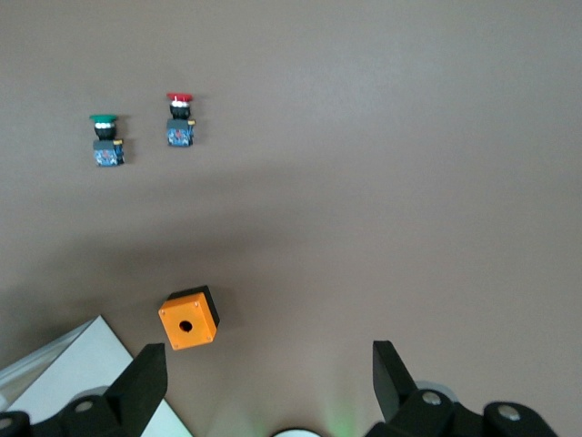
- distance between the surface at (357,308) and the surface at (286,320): 5 inches
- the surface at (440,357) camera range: 26 inches
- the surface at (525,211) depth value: 24 inches
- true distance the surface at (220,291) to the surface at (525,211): 22 inches
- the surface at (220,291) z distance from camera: 25 inches
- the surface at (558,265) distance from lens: 25 inches
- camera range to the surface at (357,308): 25 inches
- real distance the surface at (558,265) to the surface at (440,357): 11 inches
